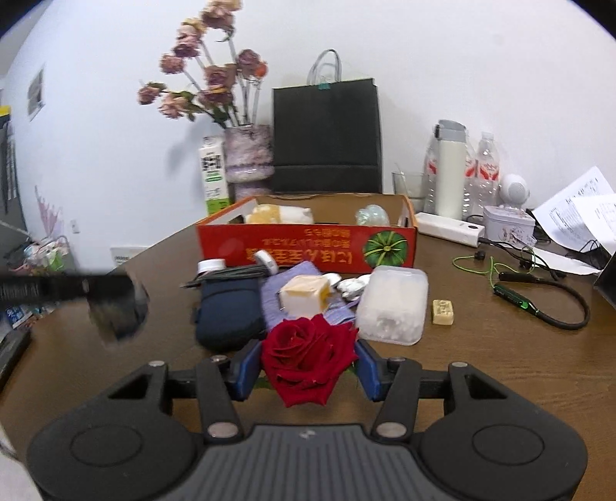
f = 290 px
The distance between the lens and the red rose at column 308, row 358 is 5.0 inches.
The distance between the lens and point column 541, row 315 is 10.0 inches.
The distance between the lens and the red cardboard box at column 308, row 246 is 15.3 inches.
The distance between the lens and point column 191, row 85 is 28.0 inches.
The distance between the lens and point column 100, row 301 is 5.5 inches.
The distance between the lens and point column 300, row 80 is 24.7 inches.
